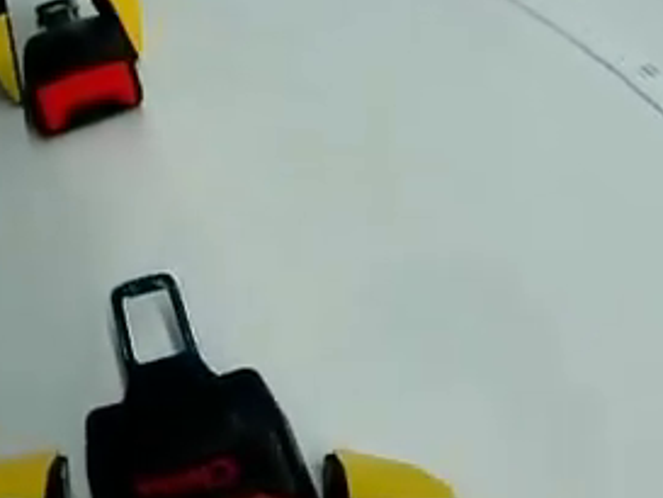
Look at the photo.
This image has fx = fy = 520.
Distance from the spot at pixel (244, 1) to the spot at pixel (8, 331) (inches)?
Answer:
9.9 inches
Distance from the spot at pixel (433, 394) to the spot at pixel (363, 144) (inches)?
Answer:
4.4 inches
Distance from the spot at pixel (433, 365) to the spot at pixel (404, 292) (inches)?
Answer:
1.1 inches
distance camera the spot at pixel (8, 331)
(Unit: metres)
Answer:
0.144 metres
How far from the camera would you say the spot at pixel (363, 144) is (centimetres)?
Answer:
21.8 centimetres
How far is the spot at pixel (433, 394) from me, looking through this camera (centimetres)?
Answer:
15.1 centimetres
